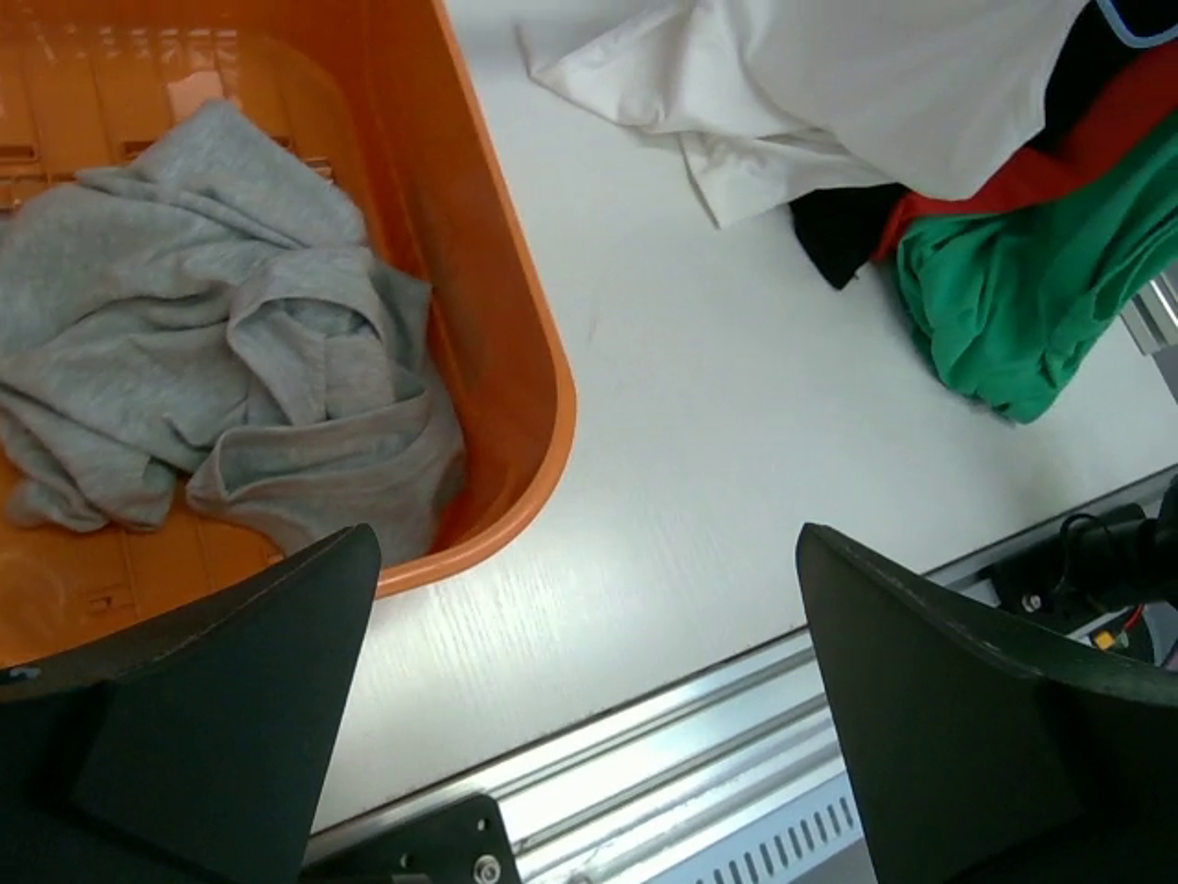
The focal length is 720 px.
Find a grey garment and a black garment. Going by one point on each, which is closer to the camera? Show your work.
Grey garment: at (207, 321), depth ≈ 32.4 cm
Black garment: at (840, 221), depth ≈ 58.4 cm
Compare the depths: 32.4 < 58.4
Closer to the camera: grey garment
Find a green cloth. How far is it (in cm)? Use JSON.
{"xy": [1013, 293], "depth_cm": 57.2}
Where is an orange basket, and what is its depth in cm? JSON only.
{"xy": [358, 83], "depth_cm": 42.6}
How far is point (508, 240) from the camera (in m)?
0.299
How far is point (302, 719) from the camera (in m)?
0.112
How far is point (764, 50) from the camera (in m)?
0.531
